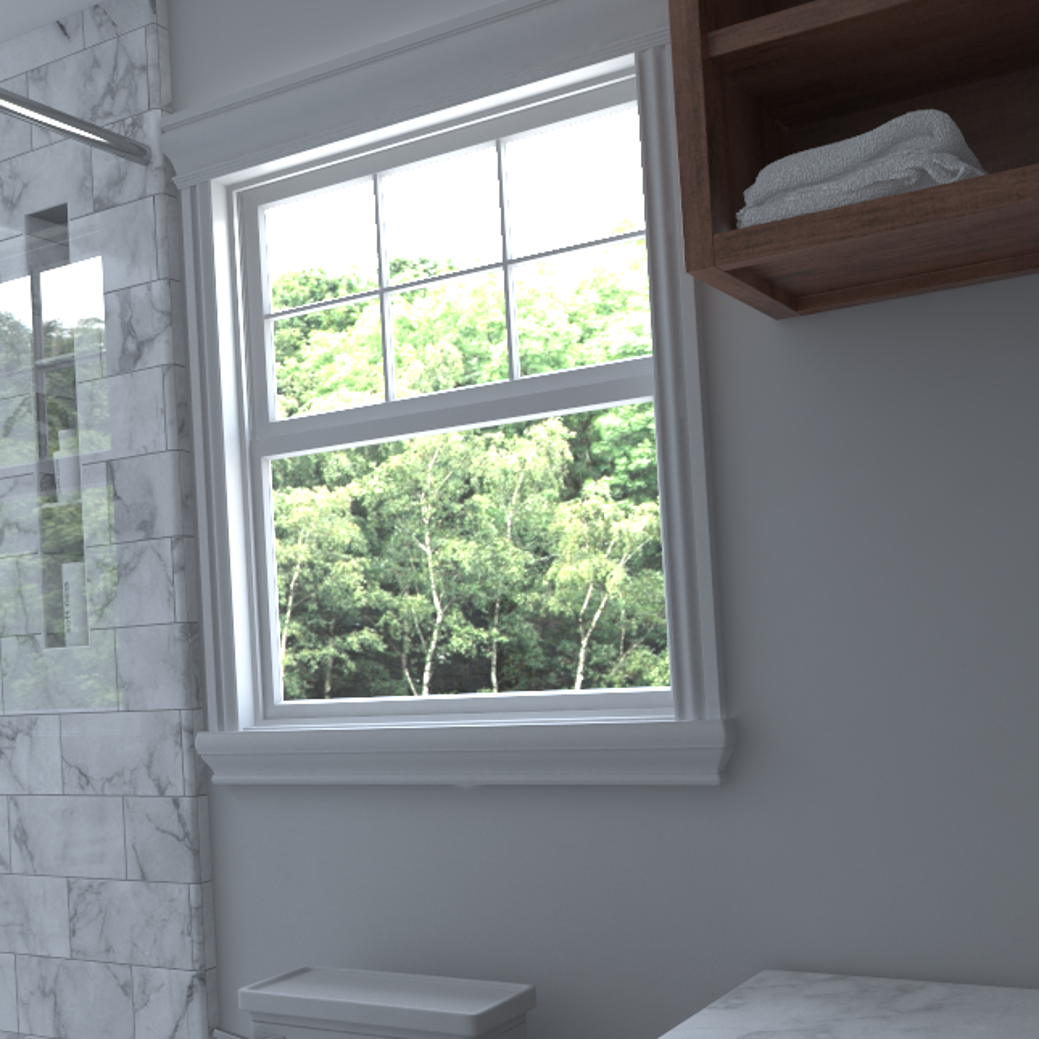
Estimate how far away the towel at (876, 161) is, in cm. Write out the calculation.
Edges: (735, 215), (979, 163)
Physical size ≈ 31.5 cm
Size in the image = √((979 - 735)² + (215 - 163)²) = 249 px
Focal length ≈ 1430 px
Distance = focal length · physical size / size in the image = 1430 · 31.5 / 249 = 180.9 cm
